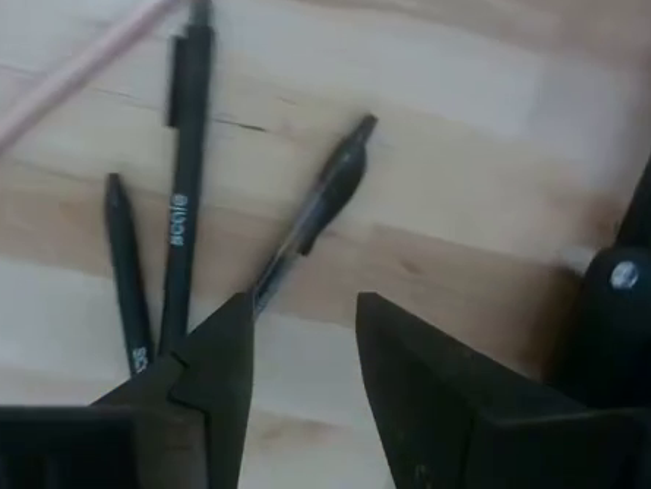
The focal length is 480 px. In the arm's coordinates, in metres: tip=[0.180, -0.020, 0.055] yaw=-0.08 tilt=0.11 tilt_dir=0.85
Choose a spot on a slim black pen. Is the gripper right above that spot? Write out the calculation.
Slim black pen: at (338, 180)
Where the gripper would land: (277, 225)
Gap right in the image ~ 0.022 m
Gap up in the image ~ 0.017 m
Image right, in the arm's axes = (cos(yaw), sin(yaw)) = (cos(-0.08), sin(-0.08)) = (0.997, -0.080)
Image up, in the arm's axes = (-sin(yaw), cos(yaw)) = (0.080, 0.997)
Move = gap right * image right + gap up * image up = 0.022 * (0.997, -0.080) + 0.017 * (0.080, 0.997) = (0.023, 0.015) m
New position = tip + move = (0.180, -0.020) + (0.023, 0.015) = (0.203, -0.005) m
Length of the move = sqrt(0.023**2 + 0.015**2) = 0.027 m
Lined up (within 0.02 m)? 0.027 >= 0.02, so no
